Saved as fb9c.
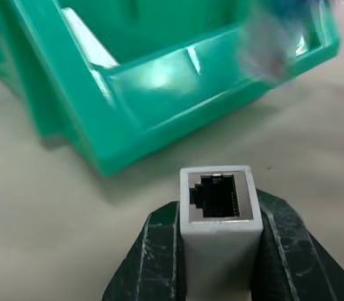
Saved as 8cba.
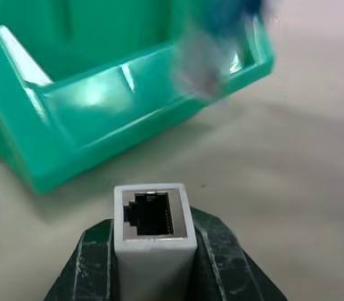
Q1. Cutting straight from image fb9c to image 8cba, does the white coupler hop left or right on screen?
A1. left

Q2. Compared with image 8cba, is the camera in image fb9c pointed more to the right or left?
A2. left

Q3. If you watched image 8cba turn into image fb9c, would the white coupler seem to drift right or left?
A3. right

